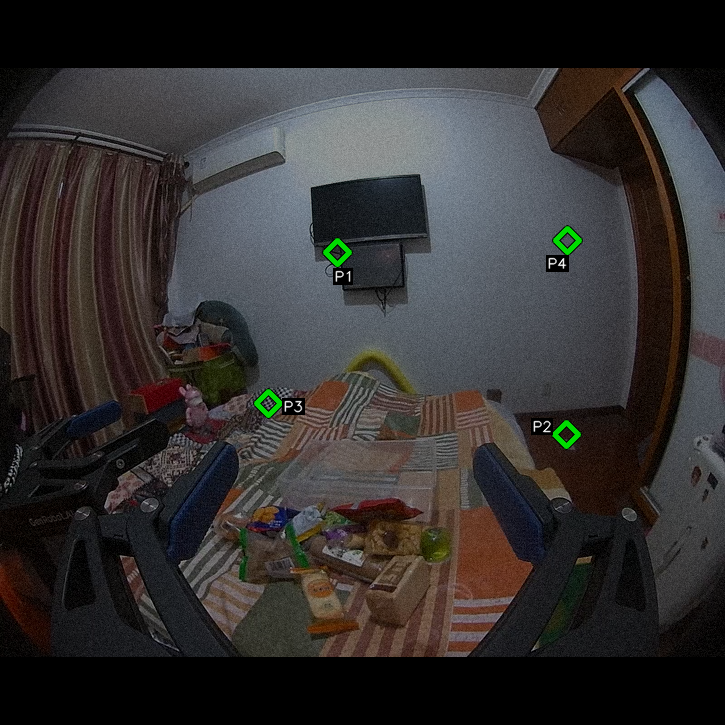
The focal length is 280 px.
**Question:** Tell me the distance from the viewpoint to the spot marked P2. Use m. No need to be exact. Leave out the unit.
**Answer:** 1.5

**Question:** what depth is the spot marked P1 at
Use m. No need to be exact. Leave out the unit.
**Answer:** 1.7

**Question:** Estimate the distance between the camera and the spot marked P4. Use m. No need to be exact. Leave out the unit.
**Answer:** 1.4

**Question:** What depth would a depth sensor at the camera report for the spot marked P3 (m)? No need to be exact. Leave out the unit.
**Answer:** 1.3

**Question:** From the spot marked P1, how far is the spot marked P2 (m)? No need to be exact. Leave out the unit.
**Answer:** 2.0

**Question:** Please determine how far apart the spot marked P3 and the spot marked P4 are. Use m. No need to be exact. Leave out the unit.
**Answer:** 2.2

